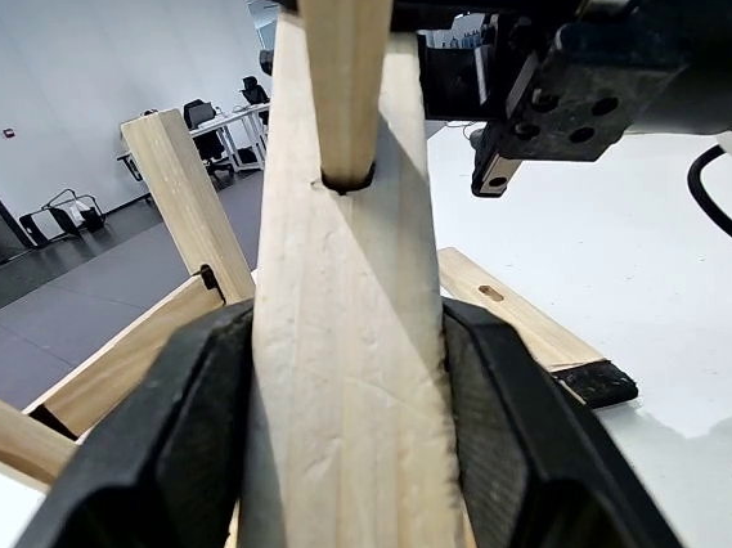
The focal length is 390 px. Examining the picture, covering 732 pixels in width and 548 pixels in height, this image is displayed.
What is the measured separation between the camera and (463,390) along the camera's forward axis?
0.238 ft

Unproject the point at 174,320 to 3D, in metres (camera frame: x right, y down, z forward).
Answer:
(-0.113, 0.028, 0.232)

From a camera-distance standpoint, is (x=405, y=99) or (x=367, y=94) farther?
(x=405, y=99)

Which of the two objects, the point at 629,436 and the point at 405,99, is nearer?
the point at 405,99

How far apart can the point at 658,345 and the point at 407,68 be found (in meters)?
0.27

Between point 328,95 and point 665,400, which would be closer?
point 328,95

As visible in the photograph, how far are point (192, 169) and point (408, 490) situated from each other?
8.44 inches

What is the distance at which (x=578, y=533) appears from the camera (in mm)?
51

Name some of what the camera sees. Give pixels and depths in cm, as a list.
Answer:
- dark notch [346, 179]: 8.8 cm

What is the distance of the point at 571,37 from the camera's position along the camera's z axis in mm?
89

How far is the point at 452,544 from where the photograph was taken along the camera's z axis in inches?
2.55

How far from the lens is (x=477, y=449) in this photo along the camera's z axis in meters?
0.07

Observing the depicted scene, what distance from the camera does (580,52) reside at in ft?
0.29

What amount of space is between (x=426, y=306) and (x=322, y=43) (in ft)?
0.16

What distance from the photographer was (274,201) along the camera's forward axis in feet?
0.29

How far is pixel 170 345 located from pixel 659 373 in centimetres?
29.0

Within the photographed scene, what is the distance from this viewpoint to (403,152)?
0.10 m

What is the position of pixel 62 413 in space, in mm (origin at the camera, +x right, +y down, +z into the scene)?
(-145, 67, 185)
